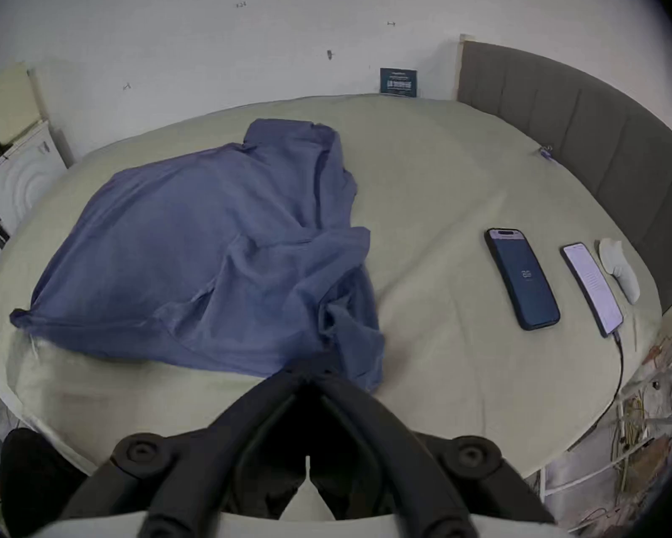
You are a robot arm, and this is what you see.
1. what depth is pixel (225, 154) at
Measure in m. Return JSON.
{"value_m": 0.400}
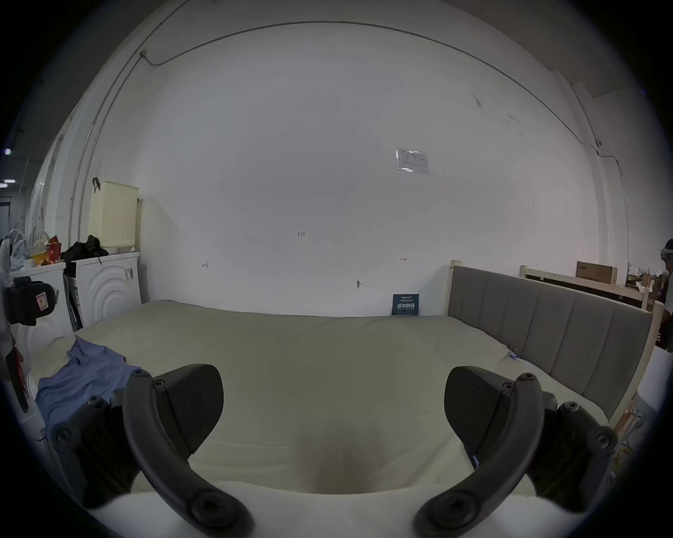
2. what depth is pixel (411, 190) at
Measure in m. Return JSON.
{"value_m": 1.134}
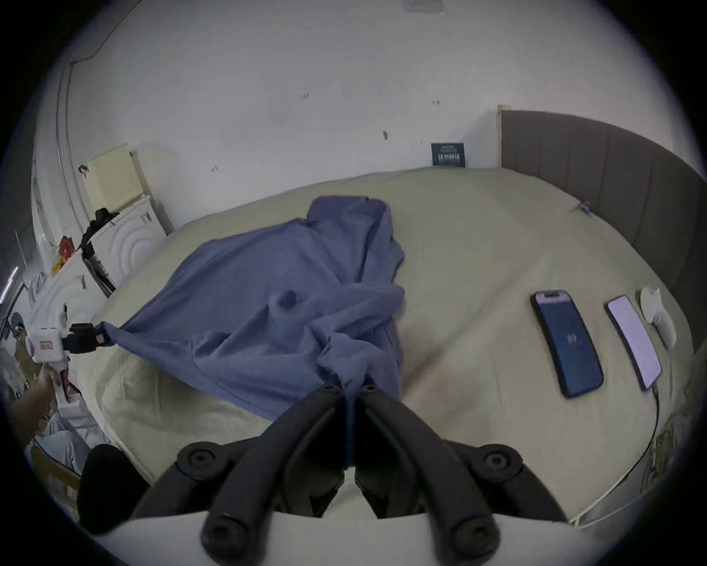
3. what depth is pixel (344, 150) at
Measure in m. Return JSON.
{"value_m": 0.911}
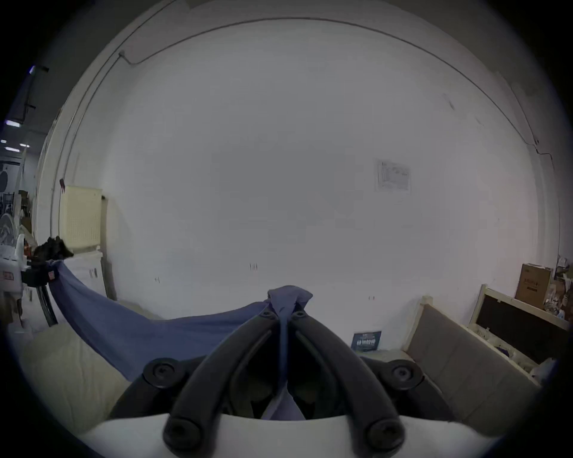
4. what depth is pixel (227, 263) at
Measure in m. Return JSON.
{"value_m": 0.807}
